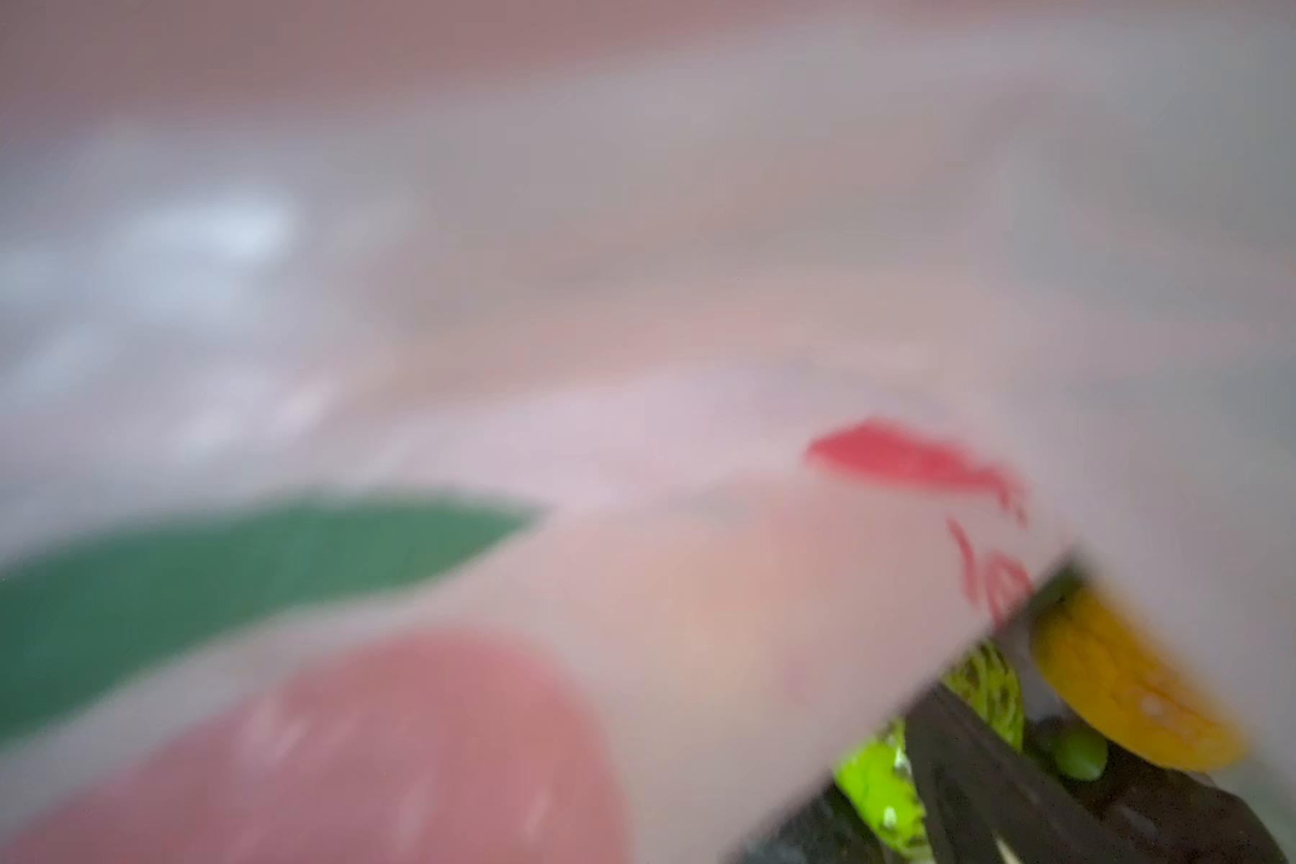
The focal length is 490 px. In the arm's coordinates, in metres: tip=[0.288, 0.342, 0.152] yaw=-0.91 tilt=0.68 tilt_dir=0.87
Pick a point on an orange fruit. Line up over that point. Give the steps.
Orange fruit: pixel (1122, 689)
Spot straight below the gripper: (724, 602)
Offset right in the picture ≈ 0.152 m
Offset up in the picture ≈ -0.027 m
Picture right, in the arm's axes = (cos(yaw), sin(yaw)) = (cos(-0.91), sin(-0.91)) = (0.614, -0.790)
Picture up, in the arm's axes = (-sin(yaw), cos(yaw)) = (0.790, 0.614)
Move = offset right * picture right + offset up * picture up = 0.152 * (0.614, -0.790) + (-0.027) * (0.790, 0.614) = (0.072, -0.137) m
Target = tip + move = (0.288, 0.342) + (0.072, -0.137) = (0.360, 0.205) m
Distance to move = sqrt(0.072^2 + (-0.137)^2) = 0.155 m
Lined up before moving (within 0.02 m)? 0.155 >= 0.02, so no
